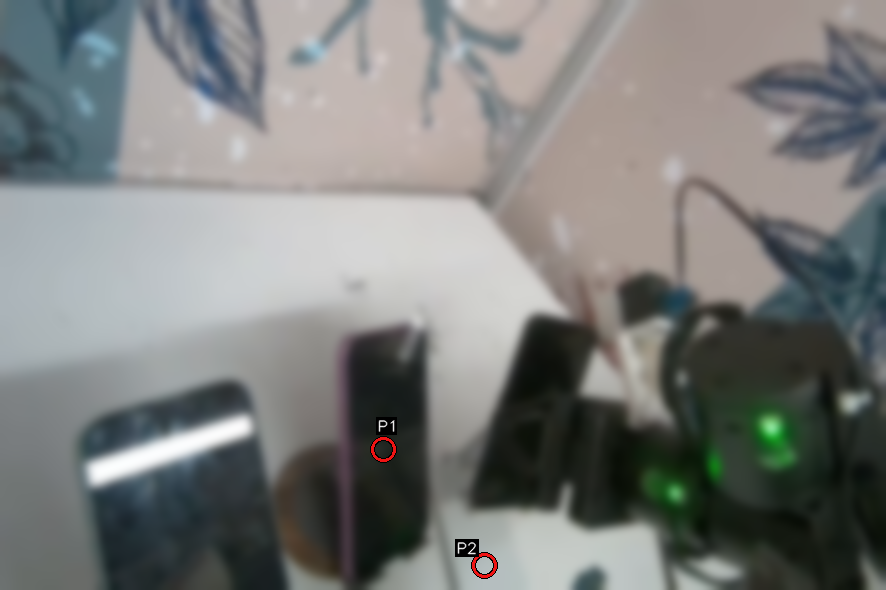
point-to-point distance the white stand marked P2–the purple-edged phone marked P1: 0.15 metres.
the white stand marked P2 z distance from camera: 0.42 metres.
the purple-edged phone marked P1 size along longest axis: 0.15 metres.
